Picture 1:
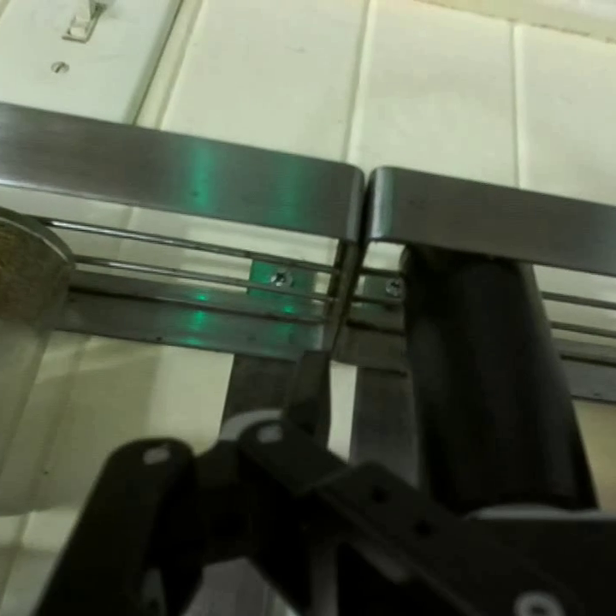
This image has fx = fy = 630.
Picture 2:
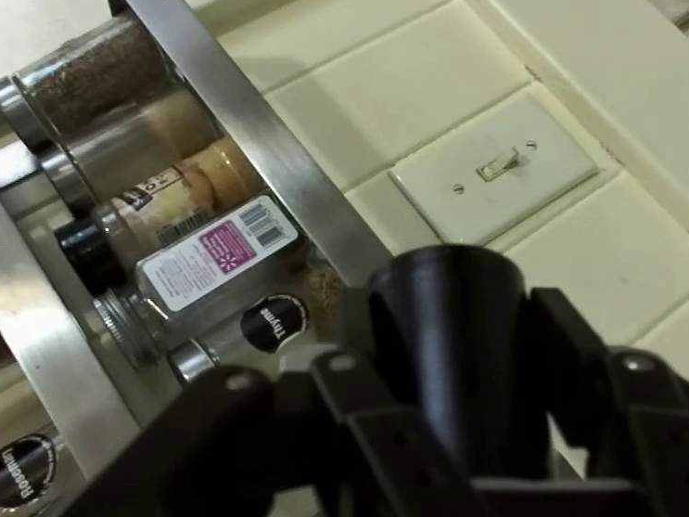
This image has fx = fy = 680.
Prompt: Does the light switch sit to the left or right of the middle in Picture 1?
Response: Left.

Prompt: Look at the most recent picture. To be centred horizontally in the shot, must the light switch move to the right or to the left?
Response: Left.

